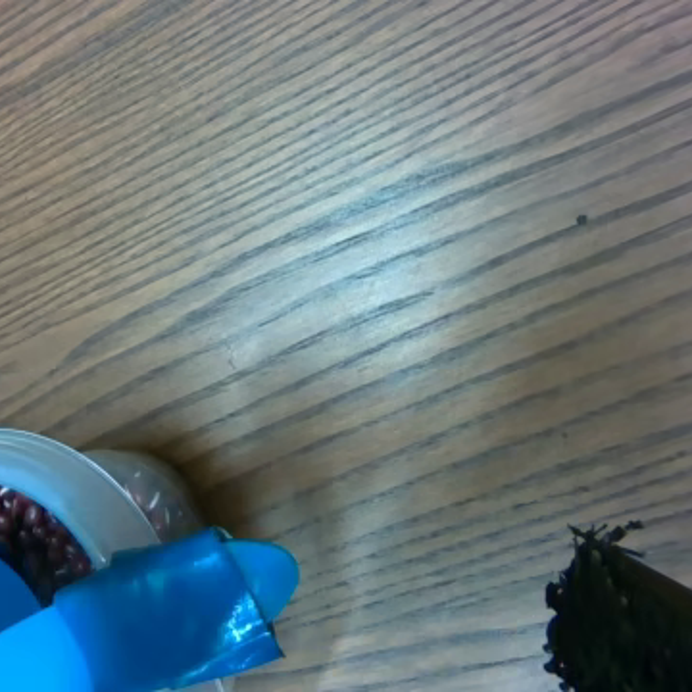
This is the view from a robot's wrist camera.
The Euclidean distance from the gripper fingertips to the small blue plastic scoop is 3.2 centimetres.
